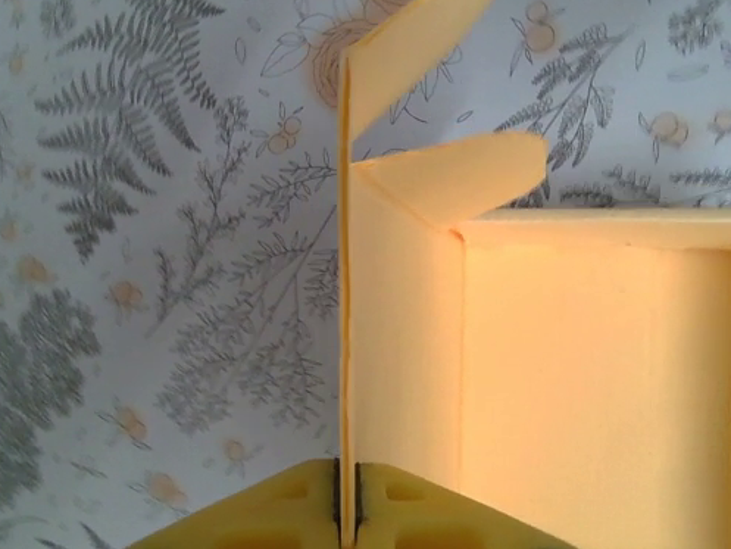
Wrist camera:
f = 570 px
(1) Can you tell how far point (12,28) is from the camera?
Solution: 11.7in.
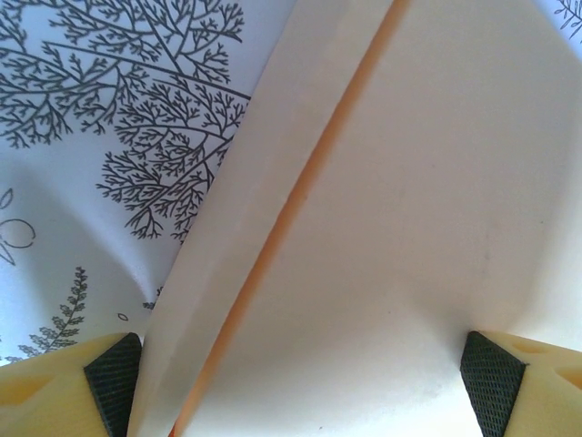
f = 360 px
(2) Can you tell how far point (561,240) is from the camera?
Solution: 4.7in.
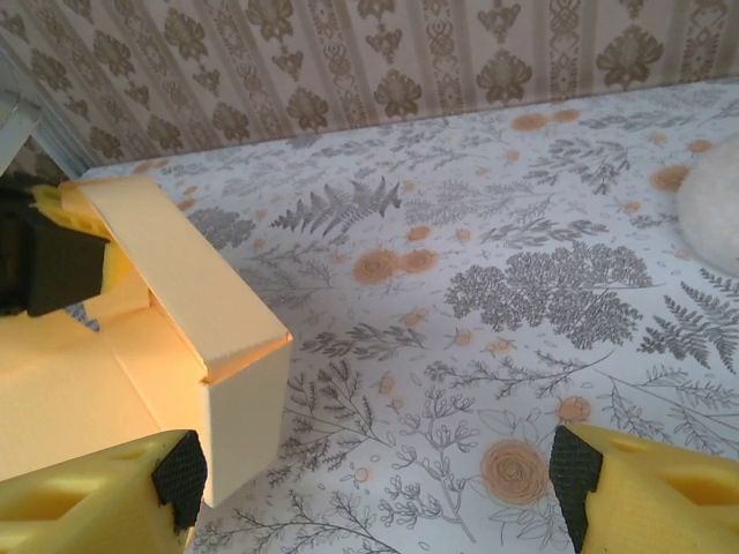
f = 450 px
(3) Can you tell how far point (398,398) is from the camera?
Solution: 12.9in.
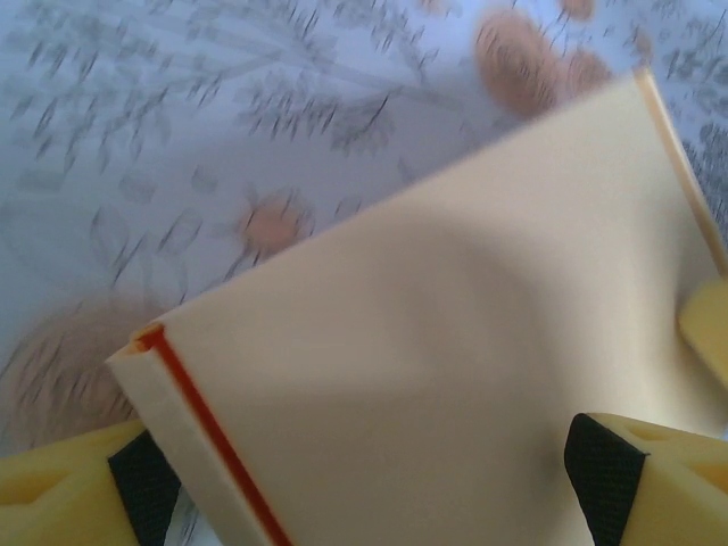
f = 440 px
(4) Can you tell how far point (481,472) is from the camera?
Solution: 3.5in.
